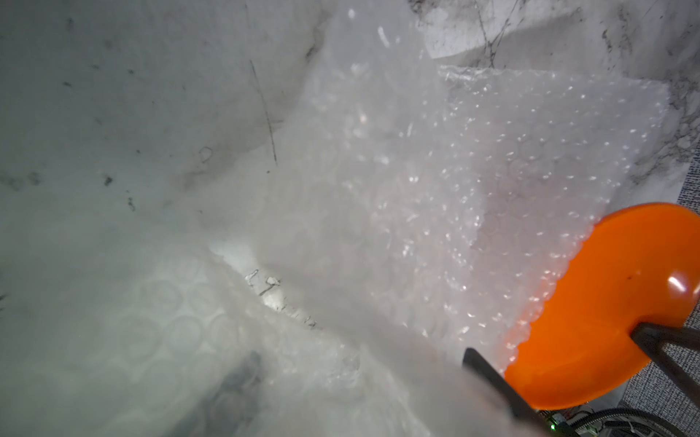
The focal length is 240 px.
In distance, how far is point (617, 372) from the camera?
0.177 metres

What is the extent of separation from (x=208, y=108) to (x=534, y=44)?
18.8 cm

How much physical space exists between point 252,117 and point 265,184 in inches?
1.10

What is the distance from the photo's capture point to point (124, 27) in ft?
0.271

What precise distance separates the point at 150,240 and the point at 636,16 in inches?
13.37

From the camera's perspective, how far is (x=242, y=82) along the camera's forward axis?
0.101 metres

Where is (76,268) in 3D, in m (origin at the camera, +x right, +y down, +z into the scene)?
(-0.113, 0.017, 0.098)

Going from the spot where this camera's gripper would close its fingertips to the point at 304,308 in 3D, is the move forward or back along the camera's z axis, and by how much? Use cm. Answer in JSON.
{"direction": "forward", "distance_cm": 5.1}

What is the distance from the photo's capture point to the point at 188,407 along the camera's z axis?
0.421ft

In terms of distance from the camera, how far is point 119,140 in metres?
0.091

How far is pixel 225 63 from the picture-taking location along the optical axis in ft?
0.316

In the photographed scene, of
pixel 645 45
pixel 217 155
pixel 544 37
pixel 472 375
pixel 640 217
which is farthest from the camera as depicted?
pixel 645 45

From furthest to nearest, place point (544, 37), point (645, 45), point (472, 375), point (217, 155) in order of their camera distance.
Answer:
1. point (645, 45)
2. point (544, 37)
3. point (217, 155)
4. point (472, 375)

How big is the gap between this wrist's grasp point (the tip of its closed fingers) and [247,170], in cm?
9.0

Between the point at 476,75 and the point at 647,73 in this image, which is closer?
the point at 476,75

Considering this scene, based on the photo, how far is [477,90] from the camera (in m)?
0.146

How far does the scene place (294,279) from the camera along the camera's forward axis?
0.139m

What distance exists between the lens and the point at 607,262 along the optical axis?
146 millimetres

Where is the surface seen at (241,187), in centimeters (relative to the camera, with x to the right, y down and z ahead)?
(-5.4, -1.5, 11.3)

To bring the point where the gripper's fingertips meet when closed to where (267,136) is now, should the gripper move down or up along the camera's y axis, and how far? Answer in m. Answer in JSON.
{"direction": "up", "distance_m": 0.087}

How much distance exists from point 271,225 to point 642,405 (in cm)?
84.8

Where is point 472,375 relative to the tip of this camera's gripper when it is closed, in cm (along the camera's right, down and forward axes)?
(3.7, -0.4, -1.6)

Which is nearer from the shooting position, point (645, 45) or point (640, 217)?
point (640, 217)

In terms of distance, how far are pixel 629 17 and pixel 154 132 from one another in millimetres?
307

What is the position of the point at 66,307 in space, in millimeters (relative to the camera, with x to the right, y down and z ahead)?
(-121, 32, 101)

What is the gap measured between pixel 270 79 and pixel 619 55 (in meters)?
0.259

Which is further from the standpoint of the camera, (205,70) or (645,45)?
(645,45)
